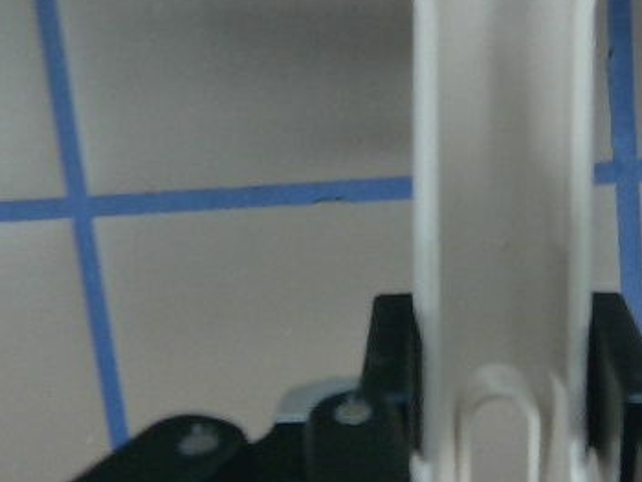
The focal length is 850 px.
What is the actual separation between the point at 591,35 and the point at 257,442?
0.086 m

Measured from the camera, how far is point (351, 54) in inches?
14.16

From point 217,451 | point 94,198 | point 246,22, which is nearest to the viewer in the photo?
point 217,451

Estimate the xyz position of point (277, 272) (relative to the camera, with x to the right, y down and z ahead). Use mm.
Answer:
(-19, 14, 389)

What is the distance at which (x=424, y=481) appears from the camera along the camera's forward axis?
152 millimetres

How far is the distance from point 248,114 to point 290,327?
9.8 cm

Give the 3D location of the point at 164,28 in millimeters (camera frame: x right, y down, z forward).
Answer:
(-68, -92, 372)

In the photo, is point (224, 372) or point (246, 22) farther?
point (224, 372)

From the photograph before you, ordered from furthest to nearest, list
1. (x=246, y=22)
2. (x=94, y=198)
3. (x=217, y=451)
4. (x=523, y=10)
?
(x=94, y=198) > (x=246, y=22) > (x=523, y=10) > (x=217, y=451)

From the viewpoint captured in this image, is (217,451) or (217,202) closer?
(217,451)

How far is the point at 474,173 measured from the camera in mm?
149

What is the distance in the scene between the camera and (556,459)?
0.151 metres

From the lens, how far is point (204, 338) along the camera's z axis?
403 mm

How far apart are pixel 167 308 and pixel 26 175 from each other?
0.087 metres

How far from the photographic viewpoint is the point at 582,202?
0.143 m

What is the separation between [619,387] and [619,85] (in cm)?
25.3

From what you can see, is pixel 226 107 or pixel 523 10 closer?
pixel 523 10

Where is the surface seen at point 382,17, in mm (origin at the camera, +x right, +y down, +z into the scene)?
(26, -95, 353)

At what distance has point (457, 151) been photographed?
0.149 meters

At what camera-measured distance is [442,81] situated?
0.483 feet

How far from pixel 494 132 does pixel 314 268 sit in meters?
0.241

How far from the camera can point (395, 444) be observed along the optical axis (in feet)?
0.334

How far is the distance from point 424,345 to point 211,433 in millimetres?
49
